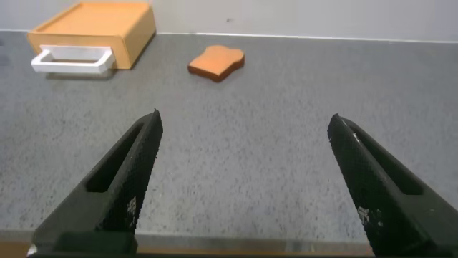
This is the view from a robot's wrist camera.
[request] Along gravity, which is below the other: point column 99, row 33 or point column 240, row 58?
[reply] point column 240, row 58
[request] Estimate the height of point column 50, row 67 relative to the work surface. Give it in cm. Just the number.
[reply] 3.6
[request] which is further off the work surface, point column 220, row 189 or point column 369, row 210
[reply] point column 369, row 210
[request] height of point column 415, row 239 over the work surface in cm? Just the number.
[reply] 19.6
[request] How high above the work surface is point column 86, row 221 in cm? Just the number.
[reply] 19.8
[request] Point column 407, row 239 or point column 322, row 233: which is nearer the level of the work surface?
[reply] point column 322, row 233
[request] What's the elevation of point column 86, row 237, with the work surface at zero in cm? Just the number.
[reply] 19.9
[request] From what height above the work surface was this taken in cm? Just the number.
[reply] 26.2
